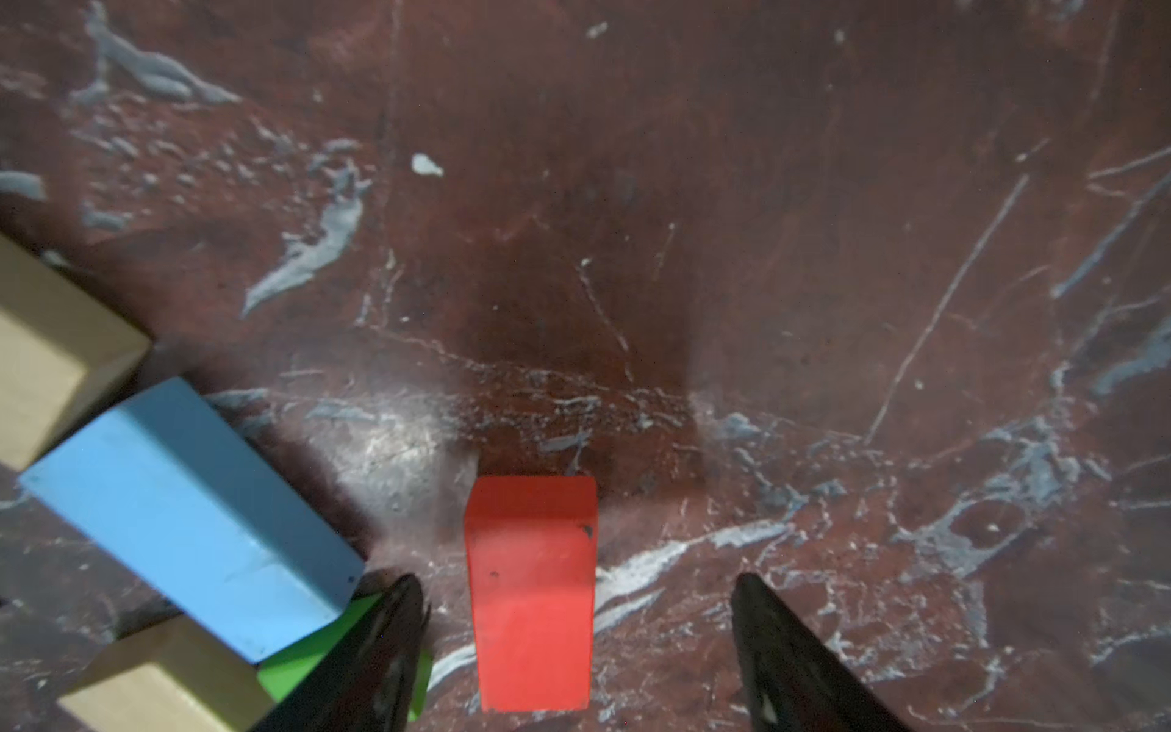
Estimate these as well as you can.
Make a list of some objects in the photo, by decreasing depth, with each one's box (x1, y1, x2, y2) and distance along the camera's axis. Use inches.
- beige wooden block: [58, 616, 273, 732]; 4.0 in
- green block: [257, 595, 381, 703]; 4.0 in
- red block: [464, 476, 598, 712]; 3.6 in
- blue block: [20, 378, 363, 662]; 3.2 in

